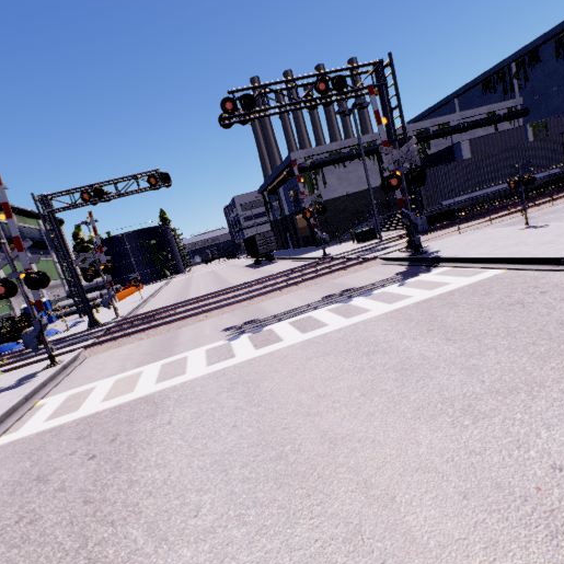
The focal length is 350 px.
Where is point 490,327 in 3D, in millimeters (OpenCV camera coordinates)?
(4120, 926, 6939)

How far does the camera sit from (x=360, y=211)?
1680 inches

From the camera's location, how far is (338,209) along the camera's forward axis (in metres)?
42.0

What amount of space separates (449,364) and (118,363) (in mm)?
11120

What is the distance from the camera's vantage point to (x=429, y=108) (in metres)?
59.5

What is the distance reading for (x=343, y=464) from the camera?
4149 mm

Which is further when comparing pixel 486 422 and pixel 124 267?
pixel 124 267

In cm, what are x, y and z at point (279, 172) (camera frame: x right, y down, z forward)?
(-32, -1362, 4496)

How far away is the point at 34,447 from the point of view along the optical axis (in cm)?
713

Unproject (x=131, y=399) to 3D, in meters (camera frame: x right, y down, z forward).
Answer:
(-3.70, 2.90, 8.43)

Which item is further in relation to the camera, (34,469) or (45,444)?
(45,444)

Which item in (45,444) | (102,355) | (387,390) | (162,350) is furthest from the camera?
(102,355)

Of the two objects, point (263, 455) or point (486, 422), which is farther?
point (263, 455)

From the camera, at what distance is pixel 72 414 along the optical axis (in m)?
8.48

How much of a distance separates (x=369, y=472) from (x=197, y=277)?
50695 mm

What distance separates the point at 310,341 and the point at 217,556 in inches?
240

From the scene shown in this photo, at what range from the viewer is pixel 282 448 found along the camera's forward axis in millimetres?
4808

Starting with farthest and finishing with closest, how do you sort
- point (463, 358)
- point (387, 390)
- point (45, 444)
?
point (45, 444) → point (463, 358) → point (387, 390)

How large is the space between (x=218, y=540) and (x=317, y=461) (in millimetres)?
1451

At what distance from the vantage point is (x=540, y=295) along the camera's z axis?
7961mm

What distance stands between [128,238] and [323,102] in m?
71.2

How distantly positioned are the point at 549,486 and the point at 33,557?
5.68 m

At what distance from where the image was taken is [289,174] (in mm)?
40037
